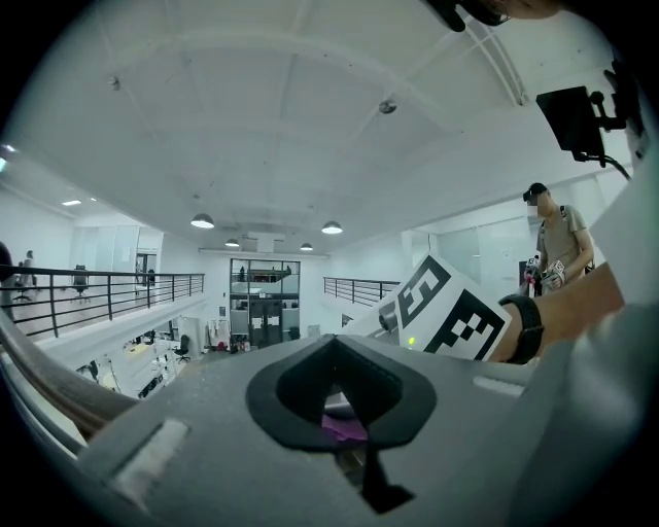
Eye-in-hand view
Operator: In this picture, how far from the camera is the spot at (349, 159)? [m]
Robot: 3.00
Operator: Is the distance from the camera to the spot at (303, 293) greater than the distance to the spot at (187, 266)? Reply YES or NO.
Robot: YES.
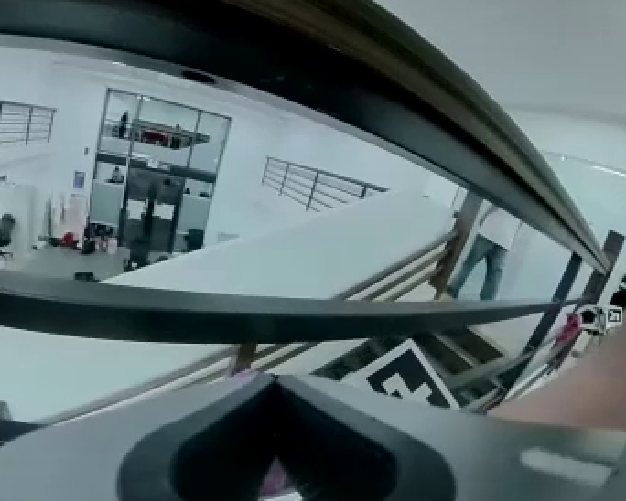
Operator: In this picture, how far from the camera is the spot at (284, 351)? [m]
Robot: 2.24
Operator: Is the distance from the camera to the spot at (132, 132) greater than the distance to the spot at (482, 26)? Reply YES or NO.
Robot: YES.
